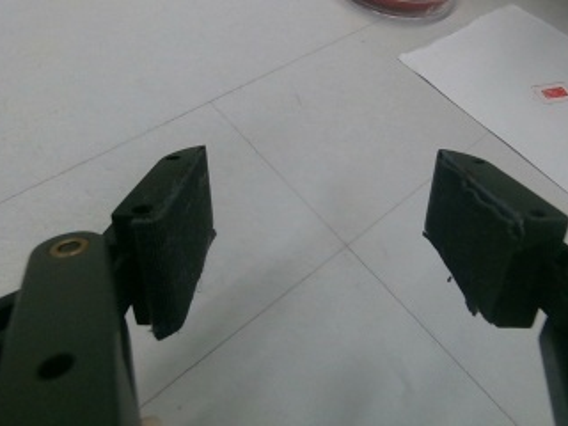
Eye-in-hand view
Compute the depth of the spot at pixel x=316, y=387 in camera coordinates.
Its depth is about 12.0 cm.
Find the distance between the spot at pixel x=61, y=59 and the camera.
I'd estimate 18.4 cm.
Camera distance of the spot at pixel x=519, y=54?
21.6 cm from the camera.
